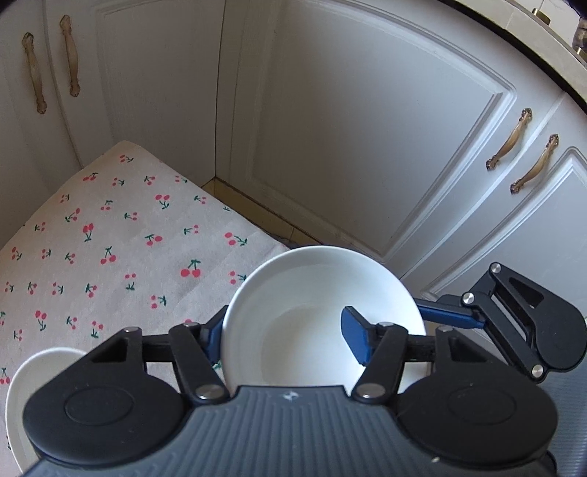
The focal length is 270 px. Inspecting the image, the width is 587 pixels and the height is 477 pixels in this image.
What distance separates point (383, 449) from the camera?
0.041m

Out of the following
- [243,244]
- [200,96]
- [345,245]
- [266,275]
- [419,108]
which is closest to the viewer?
[266,275]

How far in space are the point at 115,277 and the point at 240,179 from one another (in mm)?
653

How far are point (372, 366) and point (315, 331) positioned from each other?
0.086 m

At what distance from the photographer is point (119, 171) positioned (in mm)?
223

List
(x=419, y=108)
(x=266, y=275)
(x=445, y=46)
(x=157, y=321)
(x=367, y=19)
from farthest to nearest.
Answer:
(x=419, y=108) > (x=367, y=19) > (x=445, y=46) > (x=157, y=321) > (x=266, y=275)

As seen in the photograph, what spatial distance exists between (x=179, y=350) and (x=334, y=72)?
50.5cm

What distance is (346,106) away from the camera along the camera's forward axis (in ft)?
1.519

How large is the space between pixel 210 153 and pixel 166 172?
1.852 feet

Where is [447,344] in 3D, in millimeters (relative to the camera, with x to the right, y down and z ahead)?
(52, 33, 77)

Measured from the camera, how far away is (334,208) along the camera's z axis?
26.37 inches

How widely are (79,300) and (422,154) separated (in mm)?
537

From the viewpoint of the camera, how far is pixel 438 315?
0.136 meters

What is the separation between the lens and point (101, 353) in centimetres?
6.8

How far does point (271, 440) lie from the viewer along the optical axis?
45 mm

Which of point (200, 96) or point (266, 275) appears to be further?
point (200, 96)

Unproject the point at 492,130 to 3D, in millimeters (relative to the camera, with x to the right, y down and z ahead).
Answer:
(333, -191, 330)

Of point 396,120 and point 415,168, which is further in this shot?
point 415,168

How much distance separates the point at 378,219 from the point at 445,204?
0.564 feet

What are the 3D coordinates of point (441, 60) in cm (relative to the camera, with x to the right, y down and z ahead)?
(23.4, -29.0, 30.5)

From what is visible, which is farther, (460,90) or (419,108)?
(419,108)

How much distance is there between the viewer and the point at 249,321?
13.5 cm

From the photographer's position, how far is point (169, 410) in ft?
0.167
